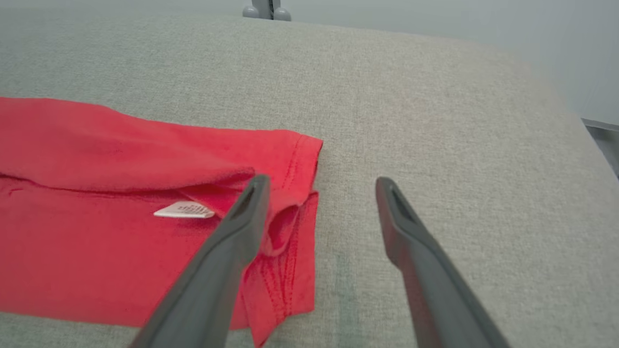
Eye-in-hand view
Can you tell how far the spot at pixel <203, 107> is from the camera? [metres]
0.234 m from the camera.
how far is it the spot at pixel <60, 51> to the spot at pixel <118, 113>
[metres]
It's about 0.169 m.
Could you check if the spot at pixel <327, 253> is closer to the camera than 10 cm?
No
